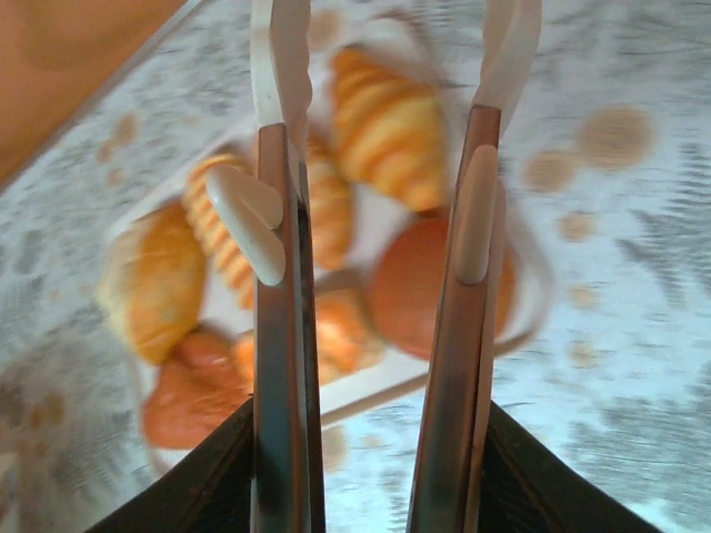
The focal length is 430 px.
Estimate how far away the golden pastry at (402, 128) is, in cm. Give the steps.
Actual size ≈ 7.4 cm
Edges: (335, 133), (444, 125)
Size in pixels = sqrt((444 - 335)^2 + (133 - 125)^2) = 109 px
Depth = focal length * actual size / size in pixels = 430 * 7.4 / 109 = 29.2 cm
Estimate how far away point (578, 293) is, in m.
0.260
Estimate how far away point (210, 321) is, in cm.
39.2
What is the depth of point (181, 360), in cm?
35.9
